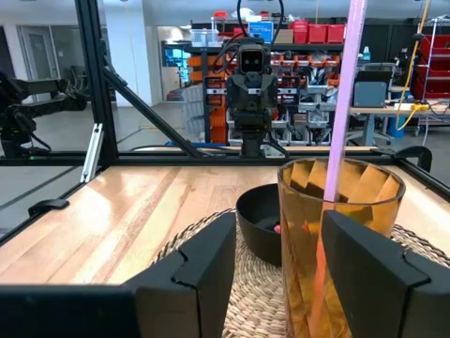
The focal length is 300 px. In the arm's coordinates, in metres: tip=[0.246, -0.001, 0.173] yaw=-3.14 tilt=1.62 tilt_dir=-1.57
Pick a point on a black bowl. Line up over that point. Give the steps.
Black bowl: at (259, 210)
Where the gripper would land: below the picture
Offset right in the picture: about 0.003 m
Offset up in the picture: about 0.323 m
Picture right, in the arm's axes = (cos(yaw), sin(yaw)) = (cos(-3.14), sin(-3.14)) = (-1.000, -0.002)
Picture up, in the arm's axes = (-sin(yaw), cos(yaw)) = (0.002, -1.000)
Move = offset right * picture right + offset up * picture up = 0.003 * (-1.000, -0.002) + 0.323 * (0.002, -1.000) = (-0.002, -0.323) m
Goal = tip + move = (0.246, -0.001) + (-0.002, -0.323) = (0.244, -0.324) m
Distance to move = sqrt((-0.002)^2 + (-0.323)^2) = 0.323 m
Lined up before moving (within 0.02 m)? 0.323 >= 0.02, so no
